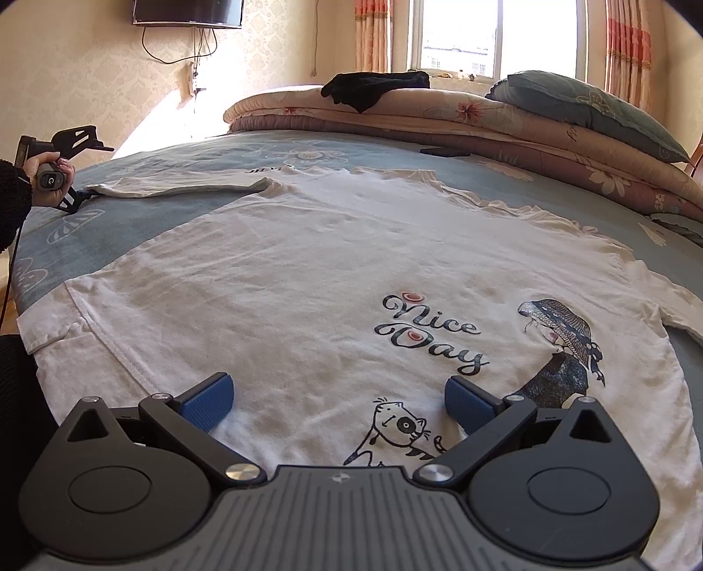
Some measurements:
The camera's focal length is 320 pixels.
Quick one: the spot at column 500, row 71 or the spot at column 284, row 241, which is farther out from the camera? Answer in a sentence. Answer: The spot at column 500, row 71 is more distant.
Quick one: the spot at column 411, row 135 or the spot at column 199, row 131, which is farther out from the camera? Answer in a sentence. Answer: The spot at column 199, row 131 is more distant.
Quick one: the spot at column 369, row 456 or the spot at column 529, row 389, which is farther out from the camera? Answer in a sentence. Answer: The spot at column 529, row 389 is more distant.
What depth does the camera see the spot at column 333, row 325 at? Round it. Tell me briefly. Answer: Somewhere near 19 cm.
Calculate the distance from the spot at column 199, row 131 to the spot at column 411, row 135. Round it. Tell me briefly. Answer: Straight line: 135 cm.
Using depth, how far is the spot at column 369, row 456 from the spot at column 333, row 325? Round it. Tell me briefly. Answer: 8 cm
